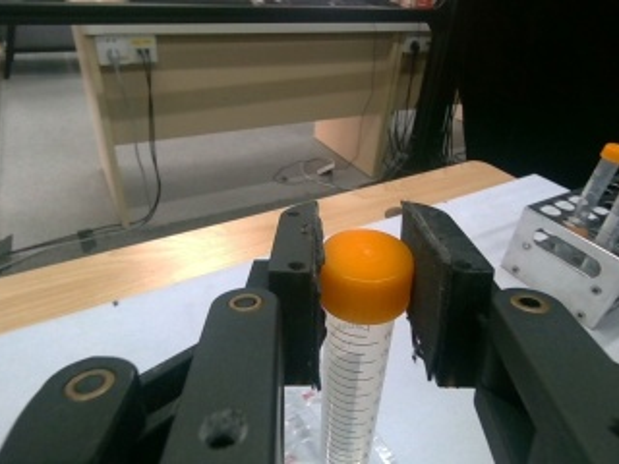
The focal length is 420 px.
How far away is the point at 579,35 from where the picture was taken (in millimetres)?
1060

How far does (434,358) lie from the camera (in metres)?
0.083

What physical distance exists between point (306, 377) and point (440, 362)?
2.6 cm

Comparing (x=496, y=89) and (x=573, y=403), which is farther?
(x=496, y=89)

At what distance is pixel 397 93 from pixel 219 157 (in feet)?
3.077

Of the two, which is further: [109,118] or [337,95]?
[337,95]

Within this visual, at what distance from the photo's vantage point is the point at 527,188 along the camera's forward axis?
23.16 inches

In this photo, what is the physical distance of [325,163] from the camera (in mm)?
2196

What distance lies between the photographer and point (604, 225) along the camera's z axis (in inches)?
14.44

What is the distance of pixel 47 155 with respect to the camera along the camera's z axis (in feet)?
6.775

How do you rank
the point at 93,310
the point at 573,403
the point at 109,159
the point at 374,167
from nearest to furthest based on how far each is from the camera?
the point at 573,403, the point at 93,310, the point at 109,159, the point at 374,167

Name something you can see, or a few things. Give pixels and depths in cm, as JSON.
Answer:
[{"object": "orange cap", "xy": [366, 273], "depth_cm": 9.3}]

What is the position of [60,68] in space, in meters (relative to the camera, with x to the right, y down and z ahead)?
(-1.937, -1.276, 3.284)

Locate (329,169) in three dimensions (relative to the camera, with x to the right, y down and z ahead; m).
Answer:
(0.103, -0.317, 2.122)

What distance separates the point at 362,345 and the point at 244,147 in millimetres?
2272

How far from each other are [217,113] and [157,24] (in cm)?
60.4

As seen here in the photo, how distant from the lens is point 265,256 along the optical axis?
453 millimetres

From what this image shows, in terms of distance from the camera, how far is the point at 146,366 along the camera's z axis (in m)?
0.306
